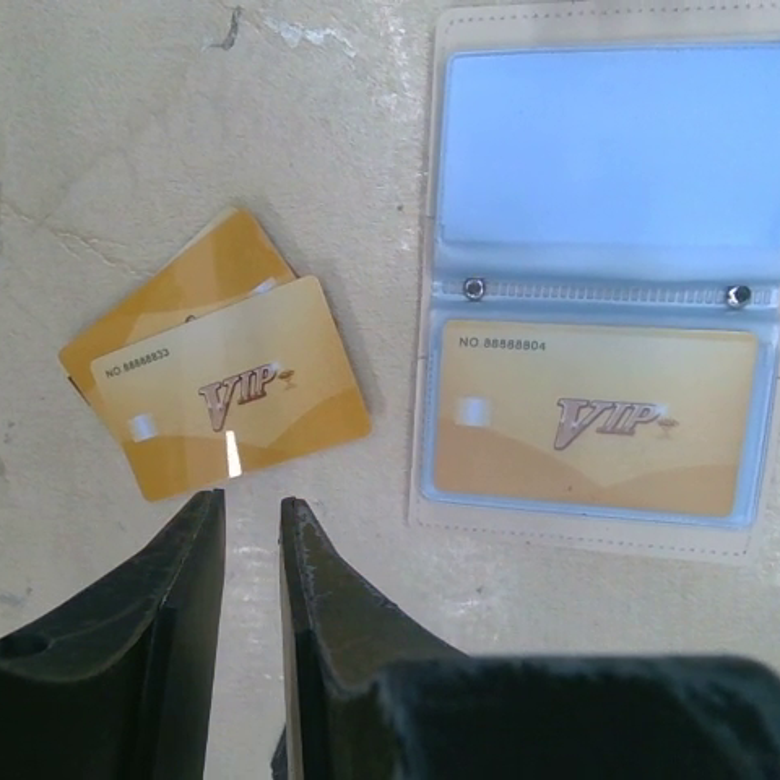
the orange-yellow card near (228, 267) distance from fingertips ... 0.100 meters.
